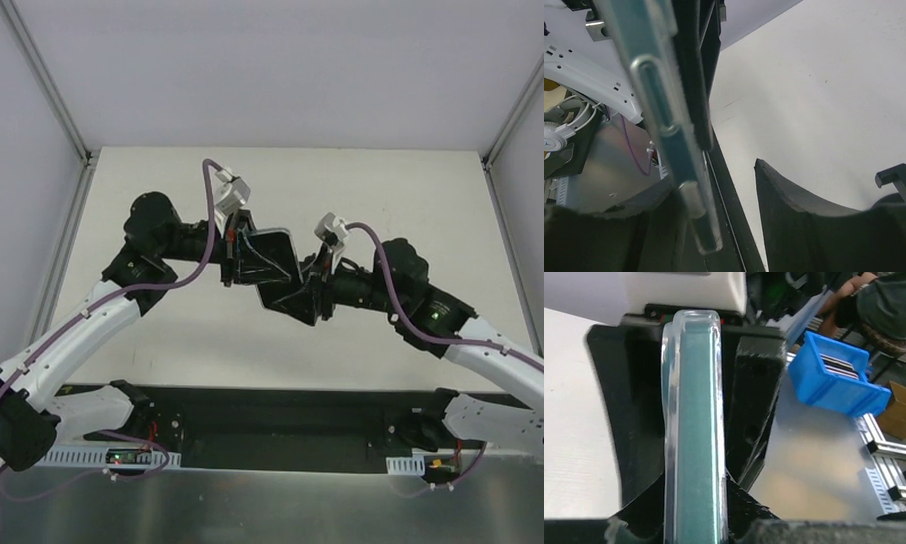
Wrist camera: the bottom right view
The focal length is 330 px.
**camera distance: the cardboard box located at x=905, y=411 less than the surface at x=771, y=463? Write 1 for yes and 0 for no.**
0

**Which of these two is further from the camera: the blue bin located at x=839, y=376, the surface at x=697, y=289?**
Looks like the blue bin located at x=839, y=376.

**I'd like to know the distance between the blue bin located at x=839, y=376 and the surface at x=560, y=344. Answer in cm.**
Straight line: 60.4 cm.

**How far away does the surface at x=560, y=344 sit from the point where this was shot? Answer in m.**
Estimated at 0.616 m.

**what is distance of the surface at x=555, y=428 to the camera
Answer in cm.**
The camera is 50.0 cm from the surface at x=555, y=428.

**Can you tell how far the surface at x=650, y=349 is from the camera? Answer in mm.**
162 mm.

